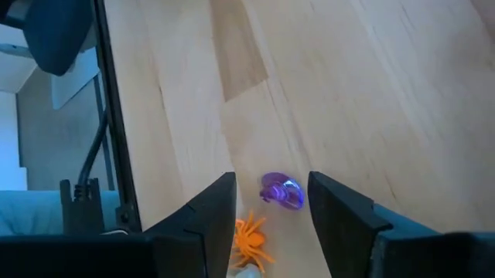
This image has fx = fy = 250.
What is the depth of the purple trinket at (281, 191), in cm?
12.5
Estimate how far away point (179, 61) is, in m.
0.17
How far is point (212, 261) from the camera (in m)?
0.07
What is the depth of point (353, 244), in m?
0.07
